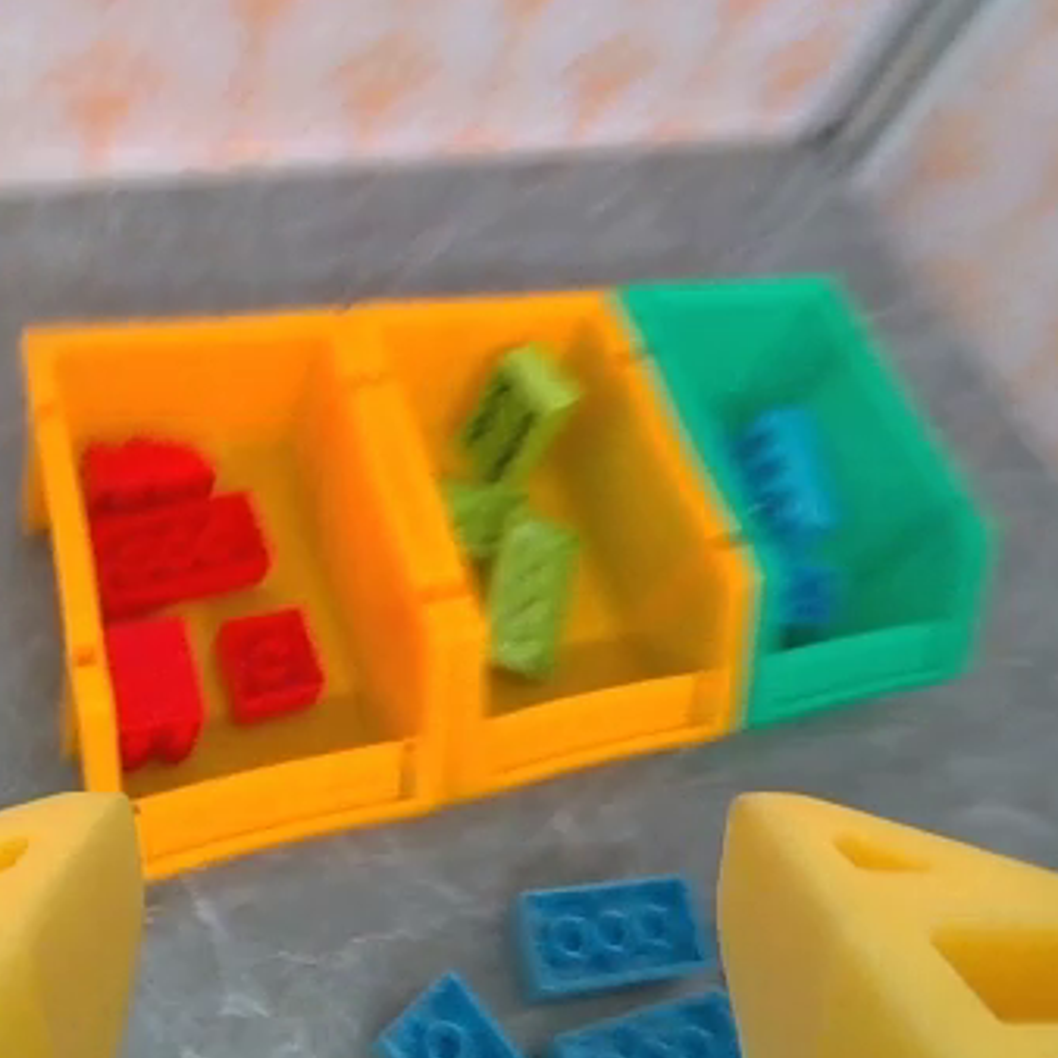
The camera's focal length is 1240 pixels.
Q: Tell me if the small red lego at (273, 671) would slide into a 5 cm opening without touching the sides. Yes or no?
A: Yes.
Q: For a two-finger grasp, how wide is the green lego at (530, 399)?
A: 3.7 cm.
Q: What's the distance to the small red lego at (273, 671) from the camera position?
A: 43.9 cm.
